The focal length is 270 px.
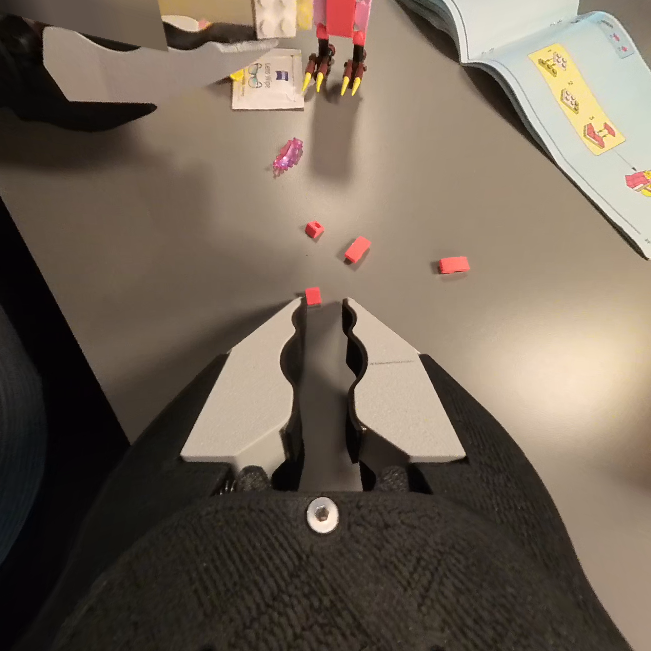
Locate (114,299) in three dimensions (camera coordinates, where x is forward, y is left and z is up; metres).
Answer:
(0.153, 0.118, 0.015)

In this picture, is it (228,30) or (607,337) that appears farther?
(607,337)

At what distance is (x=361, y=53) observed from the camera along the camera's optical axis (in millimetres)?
186

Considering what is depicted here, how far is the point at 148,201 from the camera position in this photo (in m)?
0.170

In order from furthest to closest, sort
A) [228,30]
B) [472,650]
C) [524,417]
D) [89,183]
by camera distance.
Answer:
1. [89,183]
2. [524,417]
3. [228,30]
4. [472,650]

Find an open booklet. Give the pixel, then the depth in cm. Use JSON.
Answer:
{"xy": [563, 88], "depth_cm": 19.9}

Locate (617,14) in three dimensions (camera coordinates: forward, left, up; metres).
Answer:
(0.236, -0.253, 0.269)

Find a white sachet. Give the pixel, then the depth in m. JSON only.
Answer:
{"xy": [268, 84], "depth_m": 0.195}

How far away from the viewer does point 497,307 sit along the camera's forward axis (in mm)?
161

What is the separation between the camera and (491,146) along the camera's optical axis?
0.192 metres

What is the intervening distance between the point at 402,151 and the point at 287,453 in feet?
0.665

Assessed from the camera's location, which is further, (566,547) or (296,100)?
(296,100)

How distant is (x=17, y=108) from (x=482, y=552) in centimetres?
24.1

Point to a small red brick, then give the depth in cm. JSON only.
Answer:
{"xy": [313, 295], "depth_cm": 15.6}

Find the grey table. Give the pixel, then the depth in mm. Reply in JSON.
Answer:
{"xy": [176, 229], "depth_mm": 166}

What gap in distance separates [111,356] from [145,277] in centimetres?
4.7

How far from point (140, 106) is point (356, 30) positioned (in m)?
0.139

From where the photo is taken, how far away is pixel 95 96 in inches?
4.96

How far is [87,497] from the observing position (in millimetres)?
208

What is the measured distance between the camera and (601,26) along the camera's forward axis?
0.212 metres

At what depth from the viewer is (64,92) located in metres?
0.125
